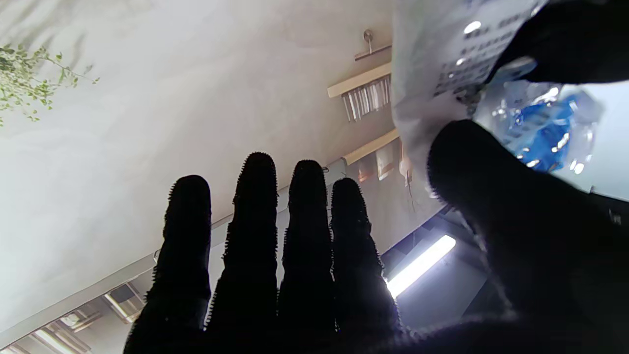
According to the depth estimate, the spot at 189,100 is 21.9 inches from the camera.
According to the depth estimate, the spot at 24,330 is 21.7 inches from the camera.
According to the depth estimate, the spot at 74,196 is 20.7 inches from the camera.
